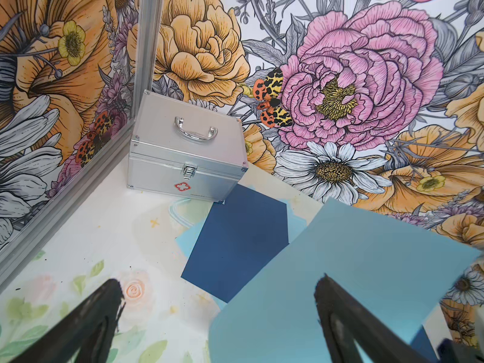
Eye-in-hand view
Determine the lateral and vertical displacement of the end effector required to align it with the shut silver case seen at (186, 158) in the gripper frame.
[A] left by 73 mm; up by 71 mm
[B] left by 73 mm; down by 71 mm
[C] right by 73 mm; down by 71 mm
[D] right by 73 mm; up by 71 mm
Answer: [B]
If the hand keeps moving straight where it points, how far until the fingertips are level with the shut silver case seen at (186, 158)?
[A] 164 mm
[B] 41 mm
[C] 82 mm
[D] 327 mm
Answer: [D]
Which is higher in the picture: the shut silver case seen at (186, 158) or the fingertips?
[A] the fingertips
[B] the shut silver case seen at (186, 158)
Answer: [B]
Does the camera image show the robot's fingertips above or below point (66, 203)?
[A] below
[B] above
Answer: [A]
